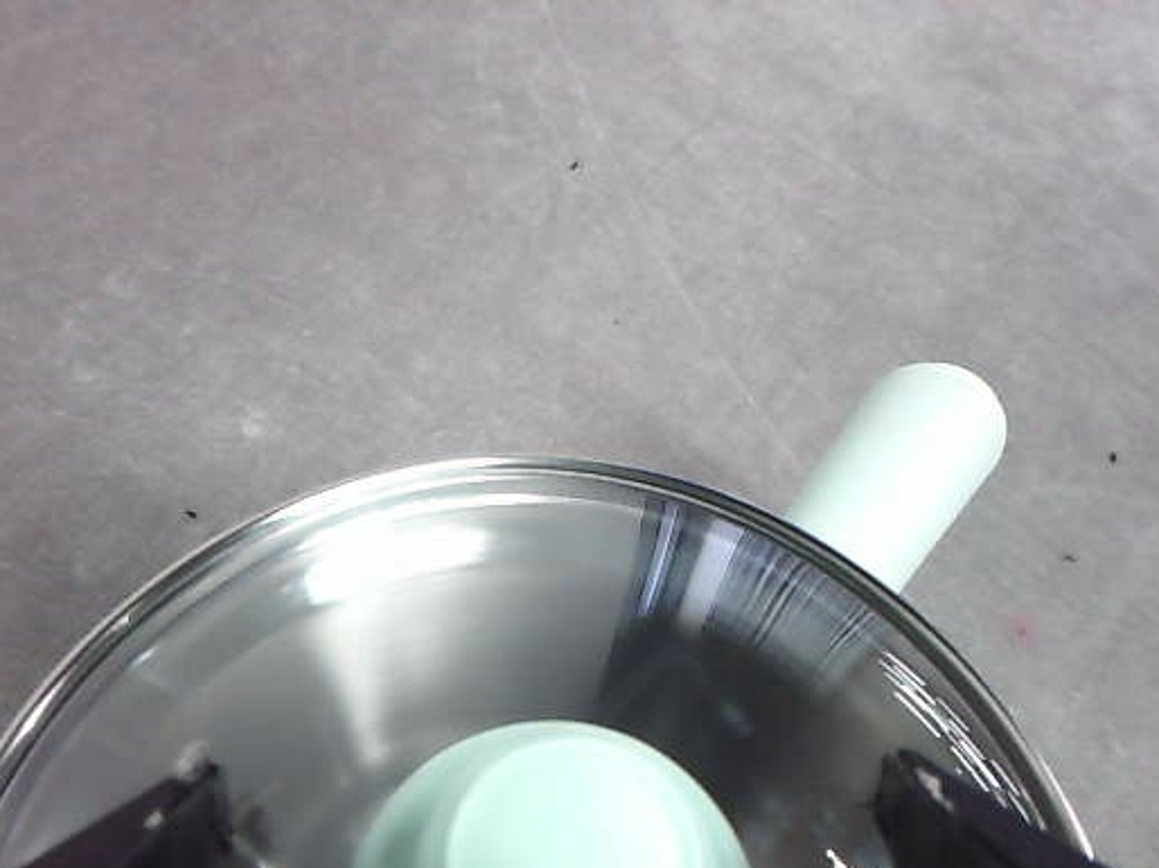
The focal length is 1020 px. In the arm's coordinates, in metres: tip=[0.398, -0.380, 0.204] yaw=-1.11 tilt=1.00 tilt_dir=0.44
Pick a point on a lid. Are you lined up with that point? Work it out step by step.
Lid: pixel (400, 614)
Going straight down, the gripper lands at: (564, 788)
Error right in the picture ~ -0.026 m
Error up in the picture ~ 0.042 m
Picture right, in the arm's axes = (cos(yaw), sin(yaw)) = (cos(-1.11), sin(-1.11)) = (0.445, -0.896)
Picture up, in the arm's axes = (-sin(yaw), cos(yaw)) = (0.896, 0.445)
Move = error right * picture right + error up * picture up = -0.026 * (0.445, -0.896) + 0.042 * (0.896, 0.445) = (0.026, 0.042) m
Goal = tip + move = (0.398, -0.380) + (0.026, 0.042) = (0.424, -0.338) m
Length of the move = sqrt(0.026**2 + 0.042**2) = 0.049 m
Lined up (within 0.02 m)? 0.049 >= 0.02, so no
